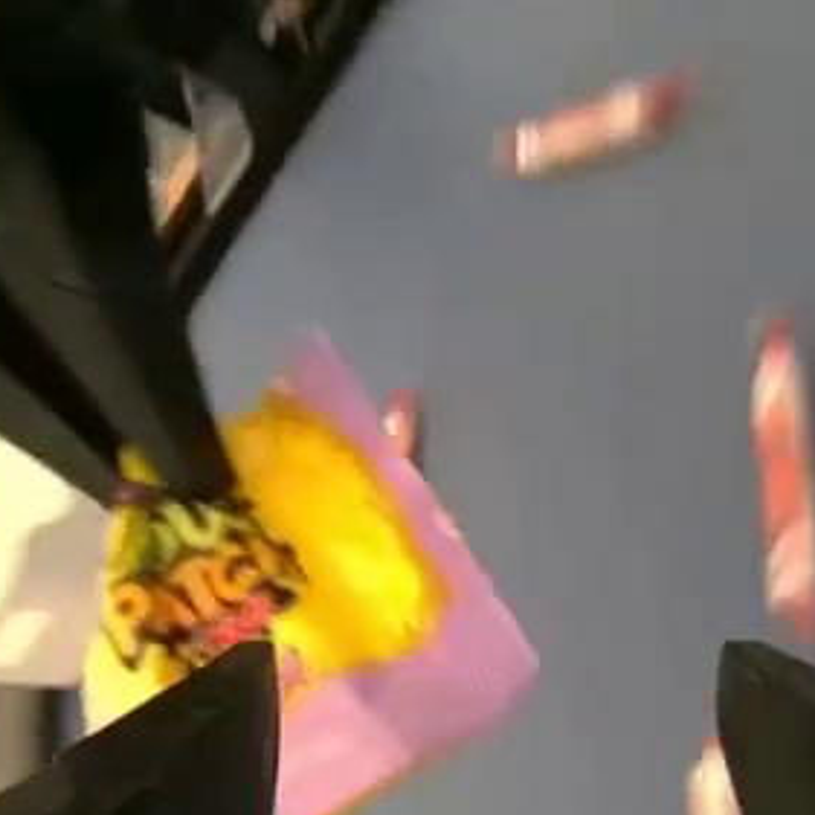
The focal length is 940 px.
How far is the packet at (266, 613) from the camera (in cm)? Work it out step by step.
Physical size ≈ 6.1 cm
Opposite edges: (86, 724), (439, 508)
Size in pixels = sqrt((439 - 86)^2 + (724 - 508)^2) = 414 px
Depth = focal length * physical size / size in pixels = 940 * 6.1 / 414 = 13.9 cm
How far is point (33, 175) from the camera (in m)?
0.13
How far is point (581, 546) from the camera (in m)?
0.30
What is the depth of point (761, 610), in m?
0.24
